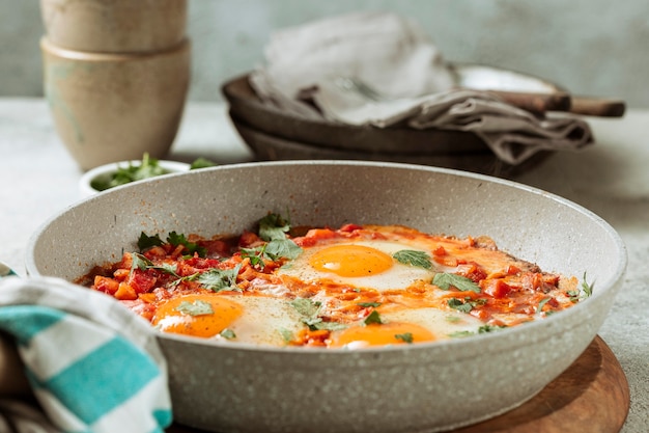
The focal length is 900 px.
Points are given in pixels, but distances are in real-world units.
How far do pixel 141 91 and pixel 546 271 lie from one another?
1948 millimetres

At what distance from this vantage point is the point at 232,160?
4016mm

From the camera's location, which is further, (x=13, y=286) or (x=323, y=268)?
(x=323, y=268)

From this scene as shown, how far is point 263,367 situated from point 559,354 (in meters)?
0.55

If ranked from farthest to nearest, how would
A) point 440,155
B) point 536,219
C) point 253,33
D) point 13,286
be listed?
point 253,33
point 440,155
point 536,219
point 13,286

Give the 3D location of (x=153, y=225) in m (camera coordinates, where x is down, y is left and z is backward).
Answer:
(0.02, 0.44, -2.34)

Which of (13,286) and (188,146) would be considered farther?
(188,146)

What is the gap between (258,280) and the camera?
214 cm

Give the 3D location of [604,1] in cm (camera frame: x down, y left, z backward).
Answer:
(-117, -153, -492)

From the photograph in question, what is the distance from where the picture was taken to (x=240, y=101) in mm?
3604

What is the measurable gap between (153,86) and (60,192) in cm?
57

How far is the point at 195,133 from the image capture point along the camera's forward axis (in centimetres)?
448

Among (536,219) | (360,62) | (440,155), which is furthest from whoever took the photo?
(360,62)

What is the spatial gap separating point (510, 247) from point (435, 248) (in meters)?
0.21

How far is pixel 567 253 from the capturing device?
7.32 feet

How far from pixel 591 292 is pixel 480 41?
10.6 ft

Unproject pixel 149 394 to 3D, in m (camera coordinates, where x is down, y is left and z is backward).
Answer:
(0.28, 0.27, -1.41)

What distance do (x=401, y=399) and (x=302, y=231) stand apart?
1078 mm

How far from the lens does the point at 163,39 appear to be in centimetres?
361

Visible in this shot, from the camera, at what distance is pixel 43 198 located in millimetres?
3570

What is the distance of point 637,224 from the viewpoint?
11.1 feet

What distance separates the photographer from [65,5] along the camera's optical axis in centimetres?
348

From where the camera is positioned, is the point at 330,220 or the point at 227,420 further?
the point at 330,220
